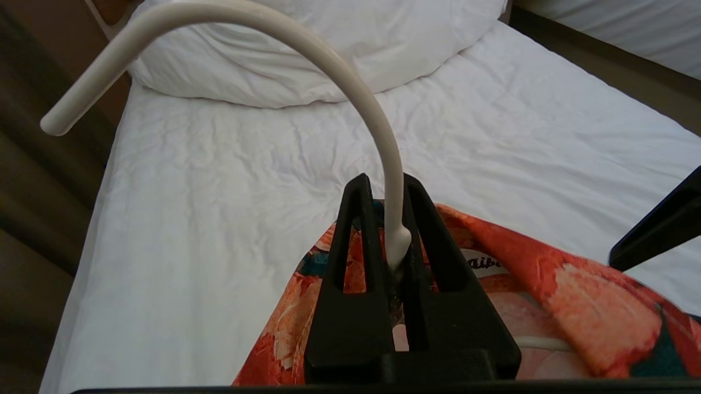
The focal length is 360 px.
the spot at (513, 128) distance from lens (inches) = 29
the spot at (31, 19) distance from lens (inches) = 56
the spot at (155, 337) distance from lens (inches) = 21
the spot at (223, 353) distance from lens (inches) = 19
